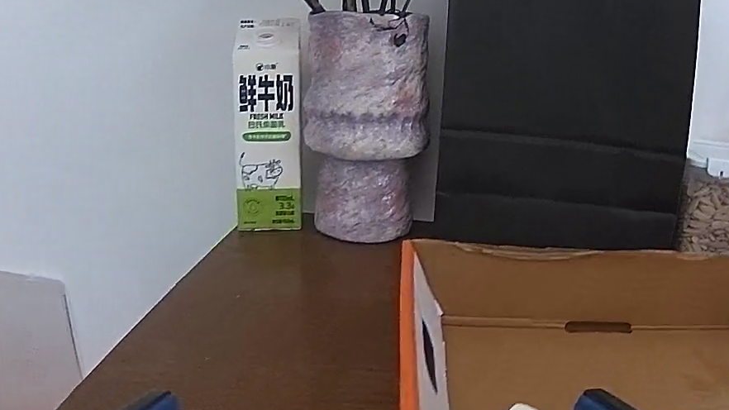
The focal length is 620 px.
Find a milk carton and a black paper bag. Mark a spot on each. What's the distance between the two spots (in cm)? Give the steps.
Milk carton: pixel (265, 45), depth ≈ 62.1 cm
Black paper bag: pixel (569, 90), depth ≈ 57.2 cm
Gap across the image ≈ 31.1 cm
Depth gap = 62.1 - 57.2 = 4.9 cm
Straight-line distance = sqrt(gap across the image^2 + depth gap^2) = sqrt(31.1^2 + 4.9^2) = 31.5 cm
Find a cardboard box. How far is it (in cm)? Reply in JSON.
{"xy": [697, 340], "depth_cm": 46.4}
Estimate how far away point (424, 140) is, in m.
0.634
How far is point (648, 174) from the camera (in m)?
0.579
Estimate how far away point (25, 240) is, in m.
0.873
